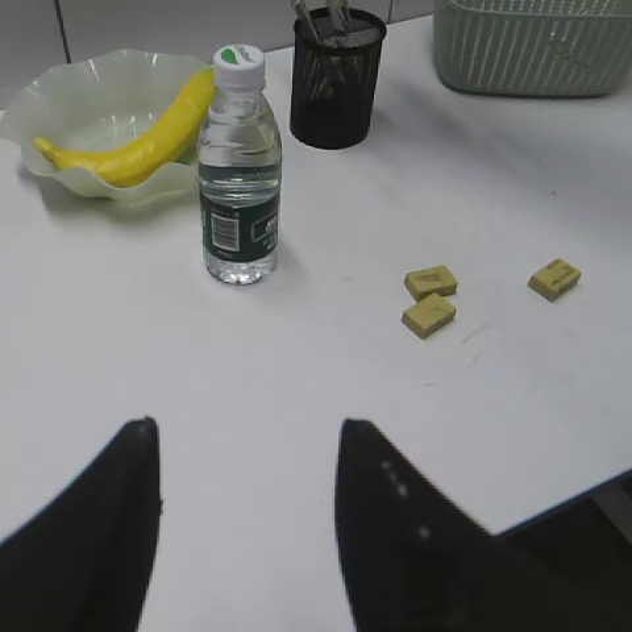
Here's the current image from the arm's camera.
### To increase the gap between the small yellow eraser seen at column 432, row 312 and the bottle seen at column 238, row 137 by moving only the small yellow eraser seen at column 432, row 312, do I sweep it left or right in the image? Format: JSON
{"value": "right"}

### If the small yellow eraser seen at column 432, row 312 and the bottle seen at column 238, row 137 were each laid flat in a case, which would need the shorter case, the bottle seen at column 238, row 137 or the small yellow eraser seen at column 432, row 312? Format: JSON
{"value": "the small yellow eraser"}

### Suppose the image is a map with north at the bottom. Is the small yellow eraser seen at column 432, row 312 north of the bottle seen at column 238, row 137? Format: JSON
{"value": "yes"}

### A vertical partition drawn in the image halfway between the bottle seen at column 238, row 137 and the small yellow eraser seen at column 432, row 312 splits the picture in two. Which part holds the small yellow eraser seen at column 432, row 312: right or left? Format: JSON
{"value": "right"}

